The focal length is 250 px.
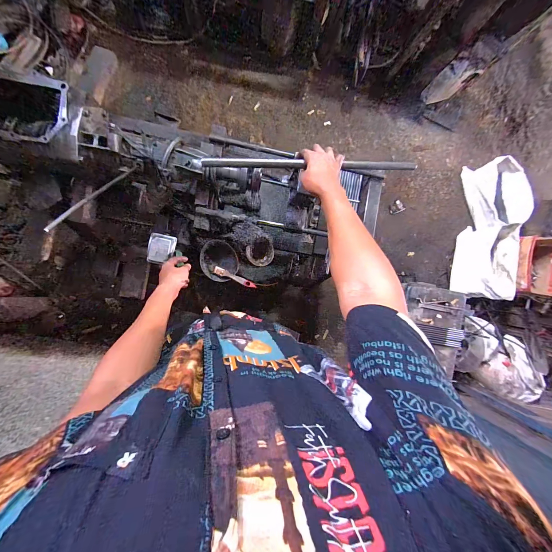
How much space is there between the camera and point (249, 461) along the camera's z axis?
201mm

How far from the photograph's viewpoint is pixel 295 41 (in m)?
1.37

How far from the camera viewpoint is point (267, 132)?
59.27 inches

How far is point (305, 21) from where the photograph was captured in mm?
1317

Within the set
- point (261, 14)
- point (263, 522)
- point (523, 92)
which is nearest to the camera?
point (263, 522)

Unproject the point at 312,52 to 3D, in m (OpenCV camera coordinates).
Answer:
(0.197, -1.220, 1.389)

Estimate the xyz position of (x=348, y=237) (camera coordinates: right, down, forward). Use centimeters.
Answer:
(11.4, -6.1, 39.9)

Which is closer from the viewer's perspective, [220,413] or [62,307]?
[220,413]

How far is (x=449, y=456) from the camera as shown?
0.19 meters

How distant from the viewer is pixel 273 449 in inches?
8.08

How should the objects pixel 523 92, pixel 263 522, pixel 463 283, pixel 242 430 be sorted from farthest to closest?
pixel 523 92 > pixel 463 283 > pixel 242 430 > pixel 263 522

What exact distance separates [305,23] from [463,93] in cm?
96.5

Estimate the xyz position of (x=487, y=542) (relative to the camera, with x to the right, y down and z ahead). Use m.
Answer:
(0.128, 0.162, 0.154)

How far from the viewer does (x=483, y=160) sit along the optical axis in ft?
5.55

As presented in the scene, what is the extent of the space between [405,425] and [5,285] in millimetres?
1804

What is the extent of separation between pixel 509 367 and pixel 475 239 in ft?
2.41

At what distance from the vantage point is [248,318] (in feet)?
2.03

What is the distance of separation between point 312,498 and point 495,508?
11.9 centimetres

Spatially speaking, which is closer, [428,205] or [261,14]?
[261,14]

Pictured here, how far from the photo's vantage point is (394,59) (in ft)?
4.71

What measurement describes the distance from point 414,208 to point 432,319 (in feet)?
2.60

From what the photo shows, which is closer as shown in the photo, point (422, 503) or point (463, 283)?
point (422, 503)

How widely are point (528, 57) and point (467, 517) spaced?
9.498 feet
